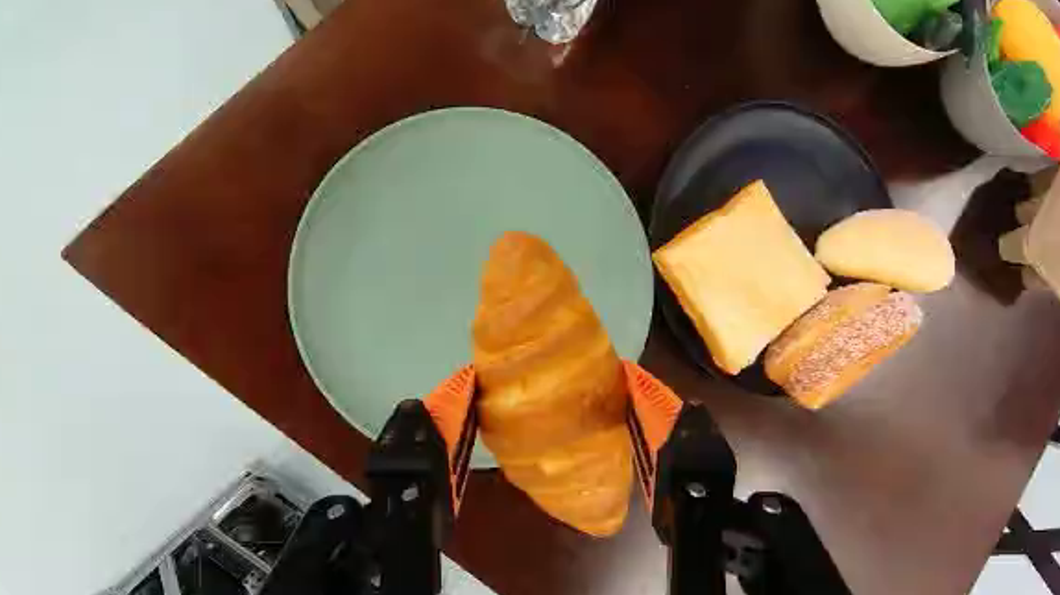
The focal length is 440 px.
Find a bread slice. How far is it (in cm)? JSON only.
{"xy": [741, 274], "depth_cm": 33.8}
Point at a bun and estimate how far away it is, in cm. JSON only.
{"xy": [859, 322], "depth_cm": 33.5}
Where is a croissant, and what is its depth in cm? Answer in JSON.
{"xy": [553, 403], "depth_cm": 16.3}
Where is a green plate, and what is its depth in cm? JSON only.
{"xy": [399, 224], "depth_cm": 30.9}
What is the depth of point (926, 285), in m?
0.362
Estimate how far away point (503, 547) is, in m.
0.327
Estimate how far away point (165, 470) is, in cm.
85.3
